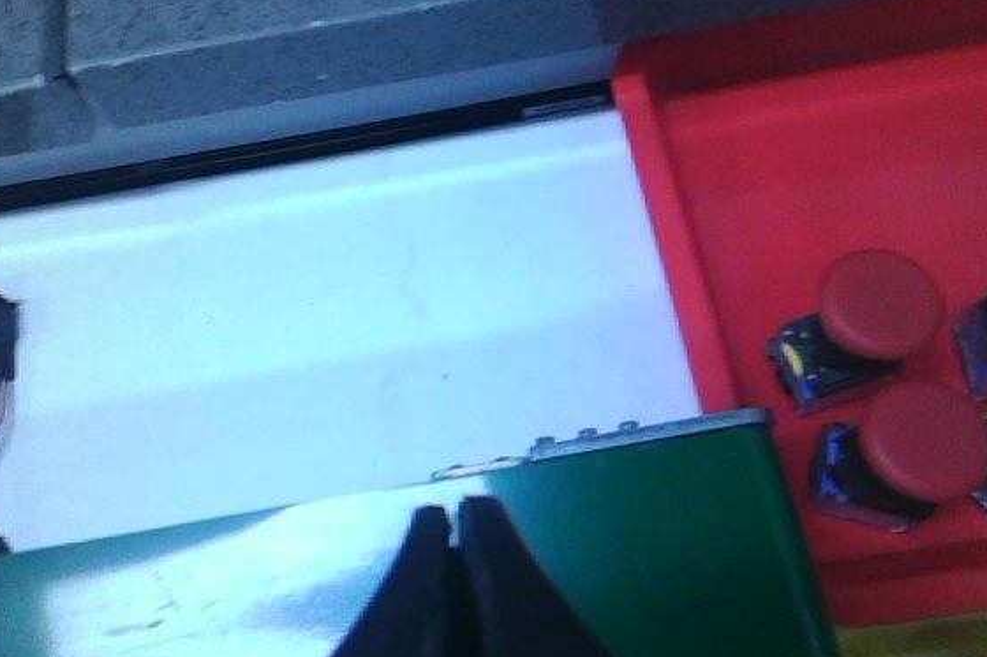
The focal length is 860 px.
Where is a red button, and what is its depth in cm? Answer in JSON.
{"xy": [880, 302], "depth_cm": 27.1}
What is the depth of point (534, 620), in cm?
8.3
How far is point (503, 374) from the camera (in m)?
0.360
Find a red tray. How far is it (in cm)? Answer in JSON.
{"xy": [801, 138], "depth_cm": 38.1}
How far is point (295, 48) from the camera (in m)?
0.322
